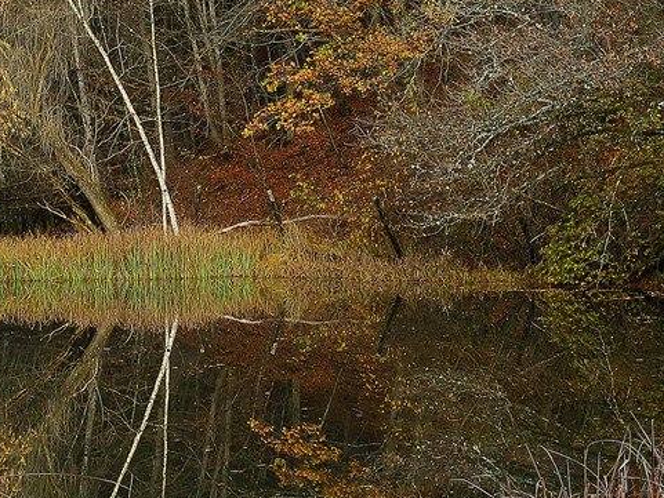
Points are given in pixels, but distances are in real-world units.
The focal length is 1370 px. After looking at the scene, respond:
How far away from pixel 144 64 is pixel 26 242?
5787 millimetres

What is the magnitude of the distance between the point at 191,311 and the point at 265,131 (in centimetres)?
943

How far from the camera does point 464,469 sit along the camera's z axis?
6914 millimetres

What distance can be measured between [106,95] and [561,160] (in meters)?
9.88

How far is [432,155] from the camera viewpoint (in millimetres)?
16127

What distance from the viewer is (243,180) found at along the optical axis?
24.1 metres

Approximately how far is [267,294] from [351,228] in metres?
3.98

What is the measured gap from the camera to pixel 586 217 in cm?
1739

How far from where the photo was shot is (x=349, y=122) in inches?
945

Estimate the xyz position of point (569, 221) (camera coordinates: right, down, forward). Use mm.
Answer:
(3037, -374, 17577)

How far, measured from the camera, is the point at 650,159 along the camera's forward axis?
54.5 ft

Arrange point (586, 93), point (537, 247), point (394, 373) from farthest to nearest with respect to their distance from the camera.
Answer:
point (537, 247) > point (586, 93) > point (394, 373)

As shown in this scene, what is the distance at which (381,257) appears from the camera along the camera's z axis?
65.9 ft

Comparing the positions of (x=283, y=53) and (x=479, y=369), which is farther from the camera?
(x=283, y=53)

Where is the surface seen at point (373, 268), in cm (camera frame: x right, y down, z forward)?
(58, 27, 1913)

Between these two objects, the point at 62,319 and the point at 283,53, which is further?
the point at 283,53

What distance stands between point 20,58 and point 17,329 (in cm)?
560

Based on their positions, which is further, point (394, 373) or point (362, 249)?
point (362, 249)

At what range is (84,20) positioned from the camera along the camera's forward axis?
740 inches

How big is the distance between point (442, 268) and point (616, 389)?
9.79 meters

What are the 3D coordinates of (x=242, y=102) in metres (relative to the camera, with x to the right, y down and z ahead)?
(-1.45, -2.48, 24.65)

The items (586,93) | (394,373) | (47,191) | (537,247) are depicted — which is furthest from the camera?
(47,191)

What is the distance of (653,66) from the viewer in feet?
48.9
